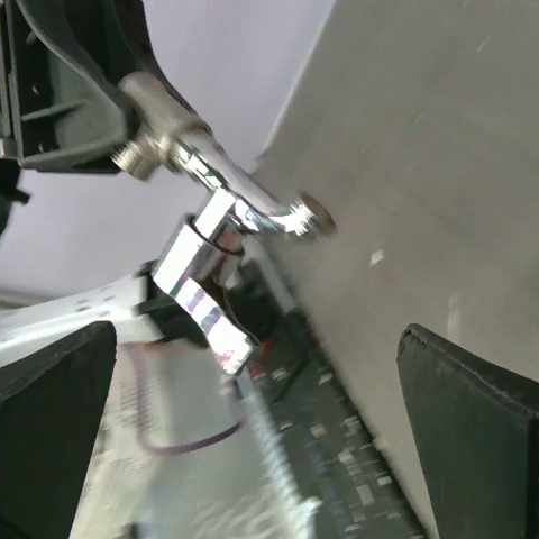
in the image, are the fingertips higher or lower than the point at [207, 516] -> higher
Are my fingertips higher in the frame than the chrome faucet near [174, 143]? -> no
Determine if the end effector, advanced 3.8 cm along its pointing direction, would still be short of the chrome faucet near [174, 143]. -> yes
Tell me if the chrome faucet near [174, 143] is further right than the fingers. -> no
